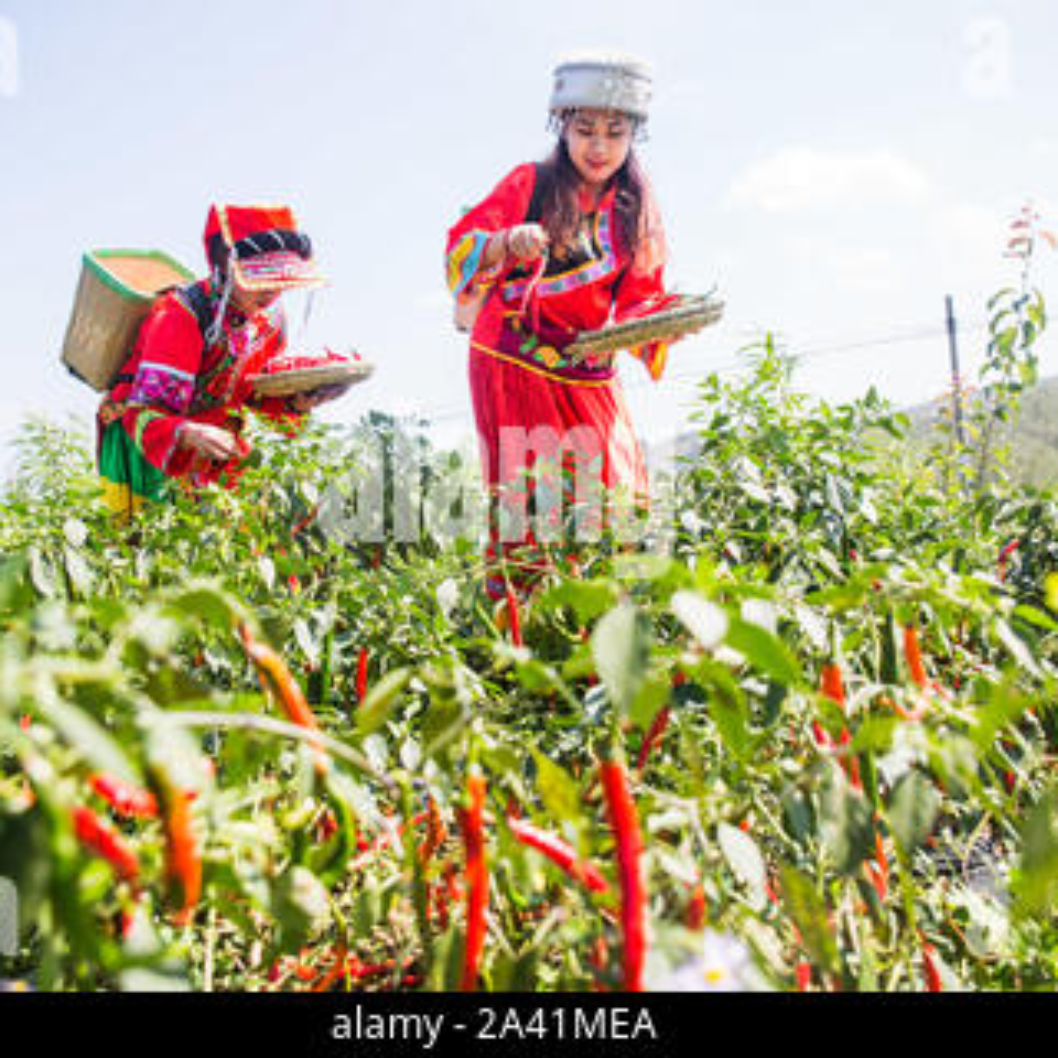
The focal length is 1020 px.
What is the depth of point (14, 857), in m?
0.841
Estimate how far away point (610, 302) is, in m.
3.005
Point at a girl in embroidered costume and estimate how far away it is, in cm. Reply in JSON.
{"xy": [560, 295], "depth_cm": 289.5}
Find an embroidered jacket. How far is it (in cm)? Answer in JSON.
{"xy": [560, 282], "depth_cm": 287.5}
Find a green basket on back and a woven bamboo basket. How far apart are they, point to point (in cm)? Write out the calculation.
Green basket on back: pixel (114, 309), depth ~ 315.9 cm
Woven bamboo basket: pixel (652, 328), depth ~ 247.5 cm
Gap across the image ~ 157.4 cm
Depth gap = 315.9 - 247.5 = 68.4 cm
Straight-line distance = sqrt(gap across the image**2 + depth gap**2) = sqrt(157.4**2 + 68.4**2) = 171.6 cm
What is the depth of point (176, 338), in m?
2.877
